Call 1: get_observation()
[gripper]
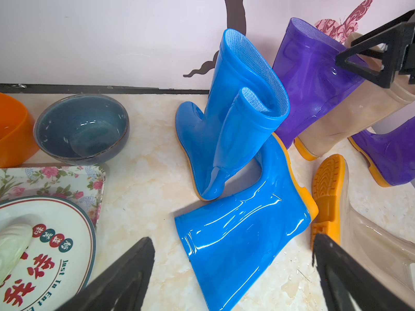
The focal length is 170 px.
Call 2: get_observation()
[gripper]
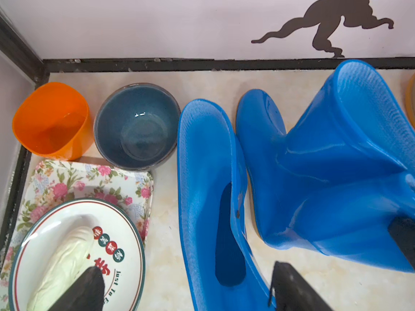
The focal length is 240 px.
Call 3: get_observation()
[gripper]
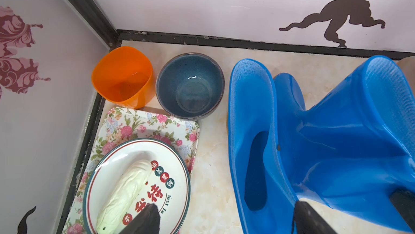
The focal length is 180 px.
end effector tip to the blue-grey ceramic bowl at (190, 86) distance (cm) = 34.6
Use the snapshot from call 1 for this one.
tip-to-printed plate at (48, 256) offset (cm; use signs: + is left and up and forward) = 27.8, -16.6, 10.4
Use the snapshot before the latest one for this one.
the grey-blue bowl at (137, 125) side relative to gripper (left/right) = left
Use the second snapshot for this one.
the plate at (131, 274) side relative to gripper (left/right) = left
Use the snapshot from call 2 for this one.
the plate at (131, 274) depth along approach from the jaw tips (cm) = 17.7
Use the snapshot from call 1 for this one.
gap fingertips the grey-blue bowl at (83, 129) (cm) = 40.8
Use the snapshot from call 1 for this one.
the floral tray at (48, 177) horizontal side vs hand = left
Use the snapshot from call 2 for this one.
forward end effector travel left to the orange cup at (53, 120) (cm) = 33.7
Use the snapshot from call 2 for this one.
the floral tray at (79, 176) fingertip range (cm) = 36.8
